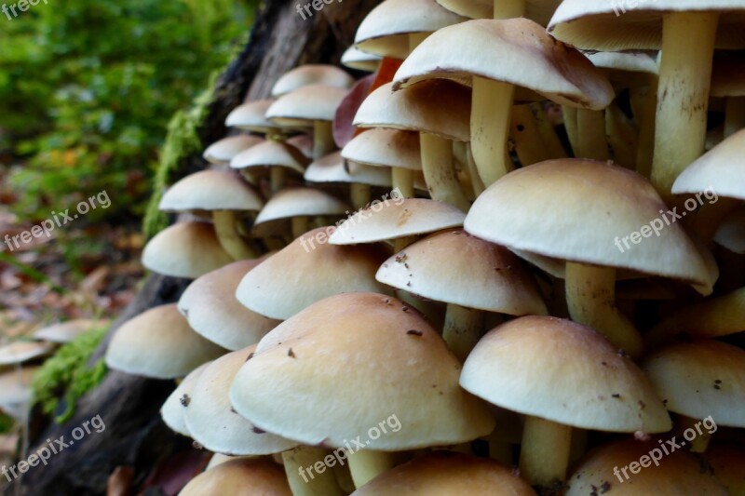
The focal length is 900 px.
What's the z-distance of the surface at x=306, y=99 from the camera? [inches] Round it.
11 inches

Estimate the distance between the camera and the surface at x=568, y=181. [inches] Round it.
7 inches

how far away is the mushroom cap at x=349, y=369 from the surface at x=370, y=262
[inches] Round it.
2 inches

Estimate how far from the lens the mushroom stem at x=682, y=94 is. [inches] Round it.
8 inches

